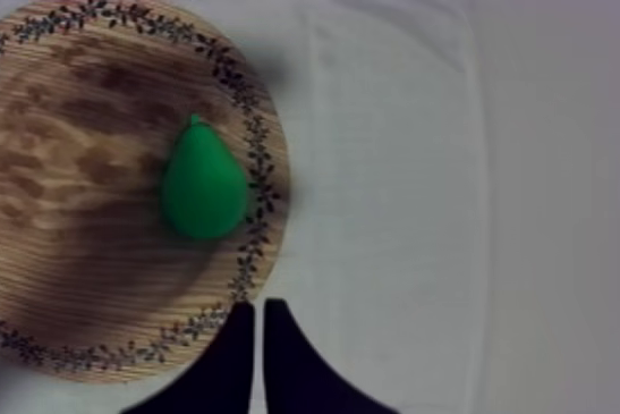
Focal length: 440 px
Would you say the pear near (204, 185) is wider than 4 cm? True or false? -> True
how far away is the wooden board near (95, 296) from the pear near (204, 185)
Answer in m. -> ~0.123 m
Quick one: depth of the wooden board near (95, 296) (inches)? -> ~12.3 in
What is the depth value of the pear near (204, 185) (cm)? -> ~28.9 cm
